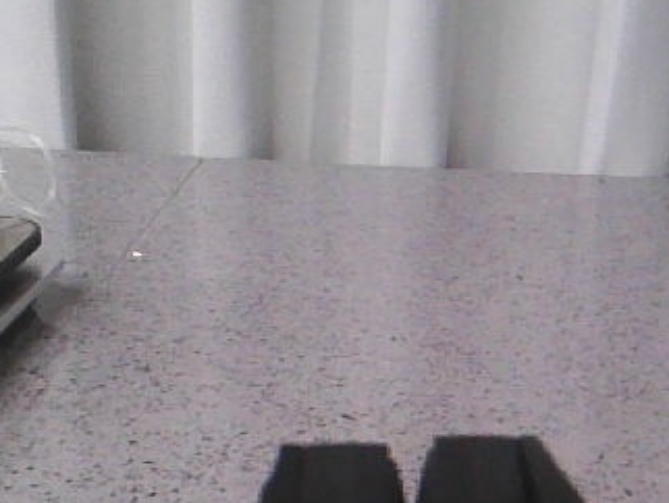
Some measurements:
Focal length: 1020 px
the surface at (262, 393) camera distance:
39.0 centimetres
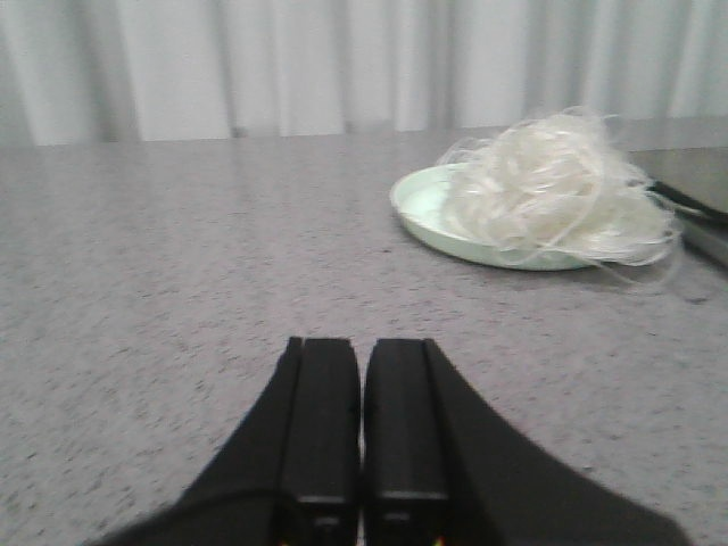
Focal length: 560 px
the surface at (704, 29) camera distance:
72.8 centimetres
